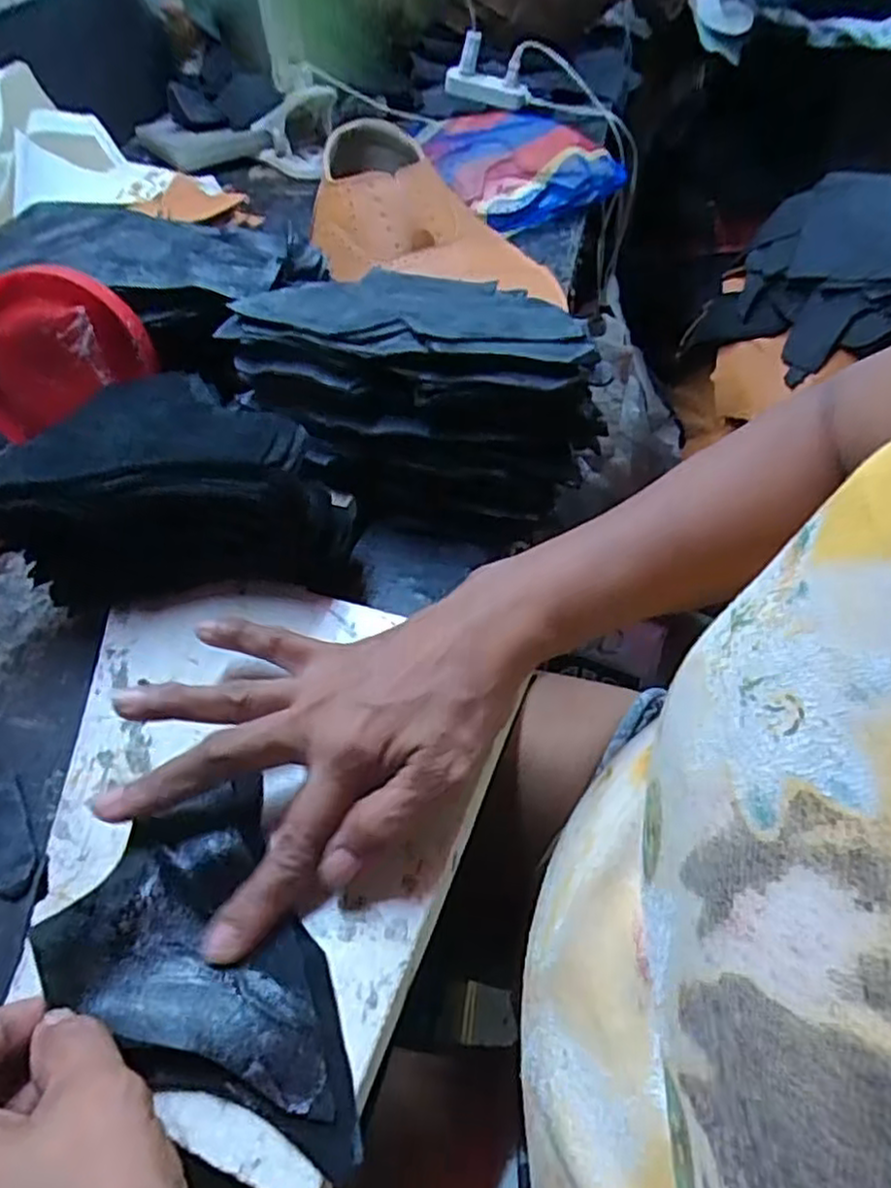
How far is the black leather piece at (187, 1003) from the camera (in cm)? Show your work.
Endpoints: (202, 798), (337, 1184)
Actual span ≈ 14.2 cm
Span in pixels = √((337 − 202)² + (1184 − 798)²) = 409 px
Focal length ≈ 720 px
Distance from the camera = focal length × actual span / span in pixels = 720 × 14.2 / 409 = 25.0 cm
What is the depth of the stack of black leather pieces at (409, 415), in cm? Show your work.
Endpoints: (236, 374), (600, 418)
Actual span ≈ 21.4 cm
Span in pixels = √((600 − 236)² + (418 − 374)²) = 367 px
Distance from the camera = focal length × actual span / span in pixels = 720 × 21.4 / 367 = 42.0 cm
